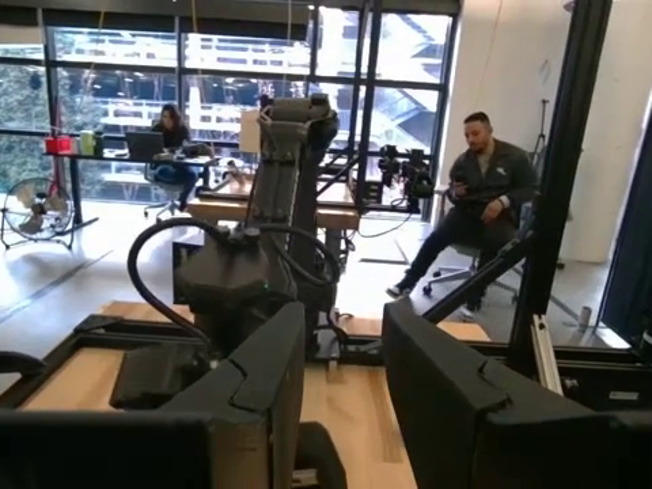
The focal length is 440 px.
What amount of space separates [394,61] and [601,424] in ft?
14.968

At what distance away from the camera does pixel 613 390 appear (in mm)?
742

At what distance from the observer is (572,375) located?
0.741 meters

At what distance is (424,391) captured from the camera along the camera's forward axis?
3.11 inches

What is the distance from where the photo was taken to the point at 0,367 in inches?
23.04

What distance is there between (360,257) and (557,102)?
3085 millimetres

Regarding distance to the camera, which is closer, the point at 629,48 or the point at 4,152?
the point at 629,48

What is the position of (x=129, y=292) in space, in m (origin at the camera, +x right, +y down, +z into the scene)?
(-1.339, 0.328, 2.931)

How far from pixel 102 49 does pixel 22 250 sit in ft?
6.849

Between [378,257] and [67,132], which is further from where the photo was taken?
[67,132]

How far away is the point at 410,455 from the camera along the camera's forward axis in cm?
8.8

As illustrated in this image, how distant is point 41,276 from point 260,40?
2.829m

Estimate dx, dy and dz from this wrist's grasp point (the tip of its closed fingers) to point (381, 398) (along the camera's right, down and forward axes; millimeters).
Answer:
(74, 204, 532)

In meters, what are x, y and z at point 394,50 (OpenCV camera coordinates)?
(0.643, -1.828, 4.191)

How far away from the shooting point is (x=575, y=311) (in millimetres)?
3061

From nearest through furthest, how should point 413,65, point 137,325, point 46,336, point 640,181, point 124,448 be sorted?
point 124,448, point 137,325, point 46,336, point 640,181, point 413,65

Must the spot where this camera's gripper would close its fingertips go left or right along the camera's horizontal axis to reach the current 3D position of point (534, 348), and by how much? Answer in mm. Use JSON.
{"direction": "right", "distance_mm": 323}

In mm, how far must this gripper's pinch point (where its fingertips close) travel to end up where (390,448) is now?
498

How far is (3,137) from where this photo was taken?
4.234 m

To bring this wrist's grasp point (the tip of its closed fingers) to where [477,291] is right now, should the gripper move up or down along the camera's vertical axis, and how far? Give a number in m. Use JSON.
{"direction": "down", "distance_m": 0.053}

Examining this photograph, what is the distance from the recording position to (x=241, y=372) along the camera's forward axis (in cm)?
6.9

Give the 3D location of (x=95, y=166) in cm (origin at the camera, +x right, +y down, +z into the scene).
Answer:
(-219.2, -74.4, 407.8)

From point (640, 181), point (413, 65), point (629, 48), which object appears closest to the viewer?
point (640, 181)

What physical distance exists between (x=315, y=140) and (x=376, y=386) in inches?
15.05

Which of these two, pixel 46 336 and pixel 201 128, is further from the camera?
pixel 201 128

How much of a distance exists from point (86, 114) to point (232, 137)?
4.926 feet

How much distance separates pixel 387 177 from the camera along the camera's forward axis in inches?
101.23
